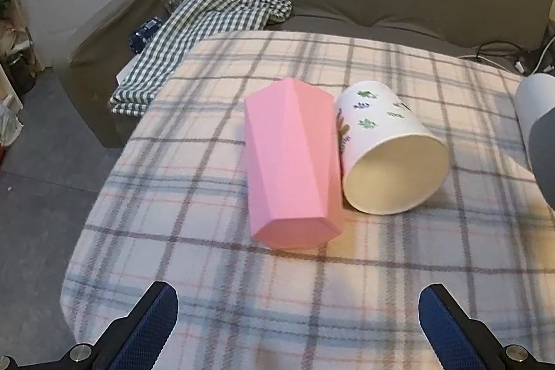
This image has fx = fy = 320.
How wide does the hand have to open to take the pink faceted cup @ column 291, row 165? Answer: approximately 5.6 centimeters
What length does the pink faceted cup @ column 291, row 165 have? Answer: approximately 10.7 centimeters
Where along the depth axis is the plaid tablecloth @ column 361, row 300, counting from the camera? Answer: approximately 18.4 centimeters
what is distance of the white printed paper cup @ column 390, row 149 to the camera Answer: approximately 18.1 centimeters
